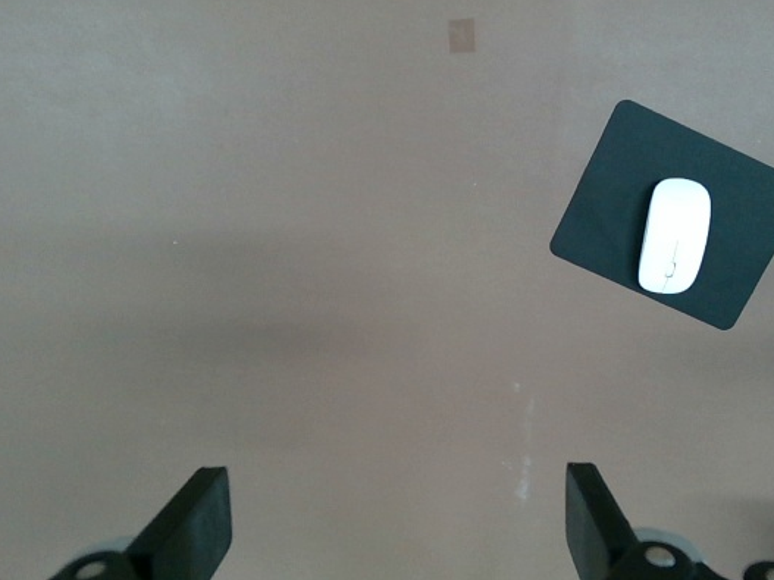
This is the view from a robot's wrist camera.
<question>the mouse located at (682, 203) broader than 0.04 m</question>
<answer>yes</answer>
